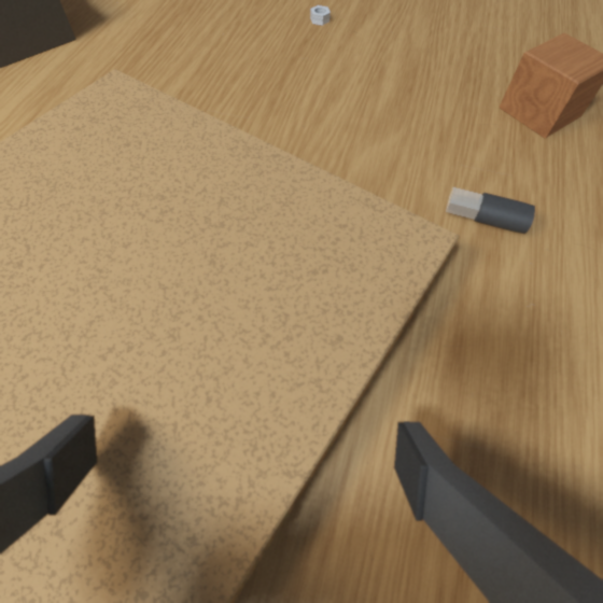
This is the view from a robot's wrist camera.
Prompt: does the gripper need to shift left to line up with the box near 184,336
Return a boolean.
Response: True

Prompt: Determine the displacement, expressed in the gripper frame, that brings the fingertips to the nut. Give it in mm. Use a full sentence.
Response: That's 37 millimetres to the right, 214 millimetres up and 220 millimetres forward.

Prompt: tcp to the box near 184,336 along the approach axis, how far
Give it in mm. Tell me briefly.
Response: 34 millimetres from the fingertips.

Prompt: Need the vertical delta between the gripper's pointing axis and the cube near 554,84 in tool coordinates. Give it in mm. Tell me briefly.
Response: Looks like 142 millimetres up.

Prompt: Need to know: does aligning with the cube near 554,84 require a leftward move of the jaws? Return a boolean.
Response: False

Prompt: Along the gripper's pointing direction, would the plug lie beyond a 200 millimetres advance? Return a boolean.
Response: False

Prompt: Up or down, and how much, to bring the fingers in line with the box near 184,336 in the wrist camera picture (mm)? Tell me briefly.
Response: A correction of 25 millimetres up.

